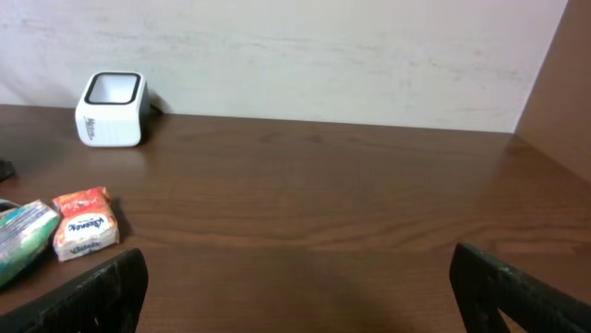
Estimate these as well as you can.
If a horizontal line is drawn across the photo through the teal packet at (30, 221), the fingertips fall below it.
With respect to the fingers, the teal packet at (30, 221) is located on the left.
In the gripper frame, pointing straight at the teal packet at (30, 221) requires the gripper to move down.
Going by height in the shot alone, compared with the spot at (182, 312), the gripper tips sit higher.
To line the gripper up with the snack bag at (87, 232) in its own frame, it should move 19.4 cm left and 10.2 cm down.
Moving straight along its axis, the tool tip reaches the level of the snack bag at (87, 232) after 15.5 cm.
